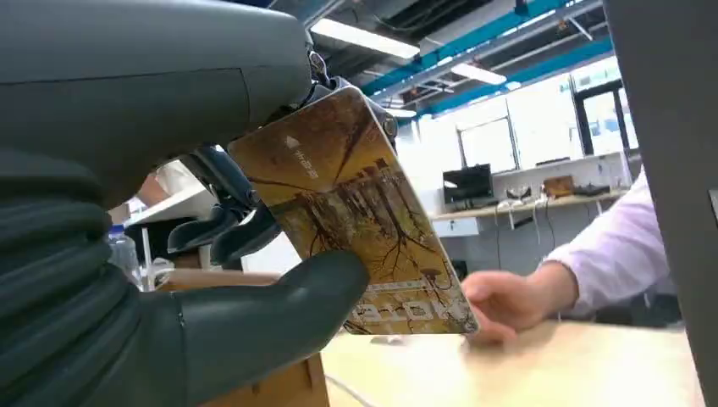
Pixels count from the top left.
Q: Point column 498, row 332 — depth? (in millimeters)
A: The camera is 360 mm from point column 498, row 332.
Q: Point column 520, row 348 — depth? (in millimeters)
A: The camera is 357 mm from point column 520, row 348.
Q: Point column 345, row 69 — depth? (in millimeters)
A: The camera is 4211 mm from point column 345, row 69.
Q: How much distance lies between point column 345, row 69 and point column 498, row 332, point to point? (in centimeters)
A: It's about 422.4 cm.
